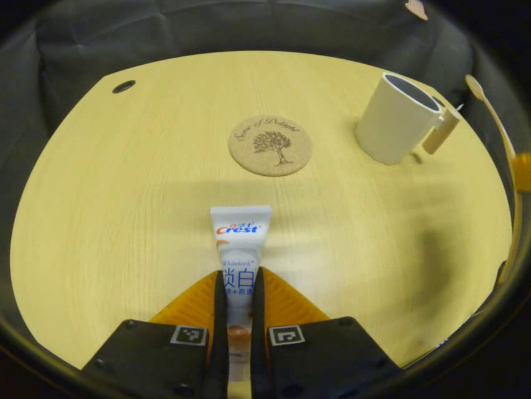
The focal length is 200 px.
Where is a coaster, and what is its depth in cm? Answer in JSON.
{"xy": [268, 139], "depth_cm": 21.6}
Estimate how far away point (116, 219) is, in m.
0.170
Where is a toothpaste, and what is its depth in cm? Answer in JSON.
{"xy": [241, 223], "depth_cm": 13.8}
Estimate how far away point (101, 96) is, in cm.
29.3
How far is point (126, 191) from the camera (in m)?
0.186
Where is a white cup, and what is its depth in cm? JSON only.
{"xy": [398, 97], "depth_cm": 12.9}
